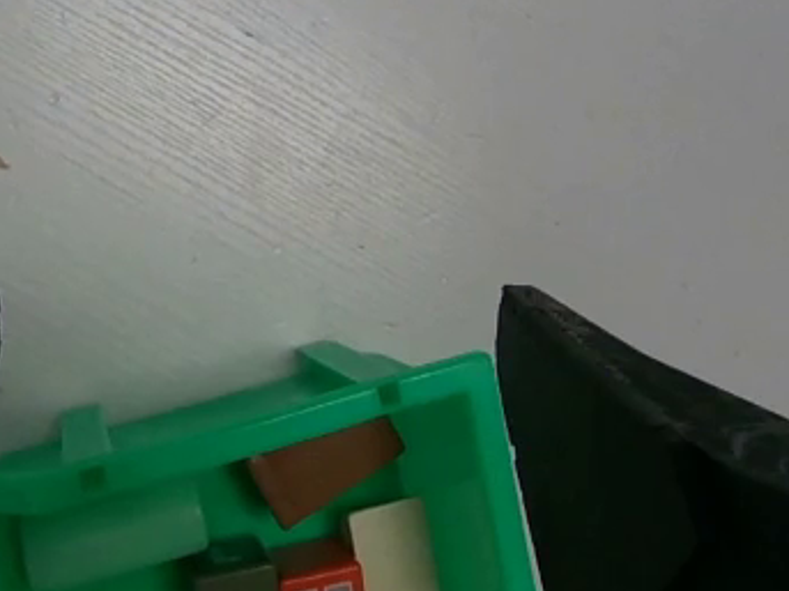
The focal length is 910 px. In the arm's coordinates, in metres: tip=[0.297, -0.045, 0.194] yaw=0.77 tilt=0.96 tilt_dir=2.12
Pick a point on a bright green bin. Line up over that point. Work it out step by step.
Bright green bin: pixel (249, 431)
Where the gripper would land: (112, 270)
Error right in the image: about 0.031 m
Error up in the image: about -0.044 m
Image right, in the arm's axes = (cos(yaw), sin(yaw)) = (cos(0.77), sin(0.77)) = (0.718, 0.696)
Image up, in the arm's axes = (-sin(yaw), cos(yaw)) = (-0.696, 0.718)
Move = error right * image right + error up * image up = 0.031 * (0.718, 0.696) + (-0.044) * (-0.696, 0.718) = (0.053, -0.010) m
New position = tip + move = (0.297, -0.045) + (0.053, -0.010) = (0.350, -0.055) m
Length of the move = sqrt(0.053^2 + (-0.010)^2) = 0.054 m
Already lined up (within 0.02 m)? 0.054 >= 0.02, so no
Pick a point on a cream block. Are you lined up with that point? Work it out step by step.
Cream block: pixel (389, 564)
Where the gripper would land: (112, 270)
Error right in the image: about 0.097 m
Error up in the image: about -0.107 m
Image right, in the arm's axes = (cos(yaw), sin(yaw)) = (cos(0.77), sin(0.77)) = (0.718, 0.696)
Image up, in the arm's axes = (-sin(yaw), cos(yaw)) = (-0.696, 0.718)
Move = error right * image right + error up * image up = 0.097 * (0.718, 0.696) + (-0.107) * (-0.696, 0.718) = (0.144, -0.009) m
New position = tip + move = (0.297, -0.045) + (0.144, -0.009) = (0.441, -0.054) m
Length of the move = sqrt(0.144^2 + (-0.009)^2) = 0.144 m
Lined up (within 0.02 m)? 0.144 >= 0.02, so no
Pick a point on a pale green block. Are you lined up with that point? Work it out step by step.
Pale green block: pixel (111, 546)
Where the gripper would land: (112, 270)
Error right in the image: about -0.002 m
Error up in the image: about -0.090 m
Image right, in the arm's axes = (cos(yaw), sin(yaw)) = (cos(0.77), sin(0.77)) = (0.718, 0.696)
Image up, in the arm's axes = (-sin(yaw), cos(yaw)) = (-0.696, 0.718)
Move = error right * image right + error up * image up = -0.002 * (0.718, 0.696) + (-0.090) * (-0.696, 0.718) = (0.061, -0.066) m
New position = tip + move = (0.297, -0.045) + (0.061, -0.066) = (0.358, -0.111) m
Length of the move = sqrt(0.061^2 + (-0.066)^2) = 0.090 m
Lined up (within 0.02 m)? 0.090 >= 0.02, so no
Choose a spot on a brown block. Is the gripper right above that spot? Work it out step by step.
Brown block: pixel (327, 472)
Where the gripper would land: (112, 270)
Error right in the image: about 0.073 m
Error up in the image: about -0.070 m
Image right, in the arm's axes = (cos(yaw), sin(yaw)) = (cos(0.77), sin(0.77)) = (0.718, 0.696)
Image up, in the arm's axes = (-sin(yaw), cos(yaw)) = (-0.696, 0.718)
Move = error right * image right + error up * image up = 0.073 * (0.718, 0.696) + (-0.070) * (-0.696, 0.718) = (0.101, 0.001) m
New position = tip + move = (0.297, -0.045) + (0.101, 0.001) = (0.398, -0.044) m
Length of the move = sqrt(0.101^2 + 0.001^2) = 0.101 m
Lined up (within 0.02 m)? 0.101 >= 0.02, so no
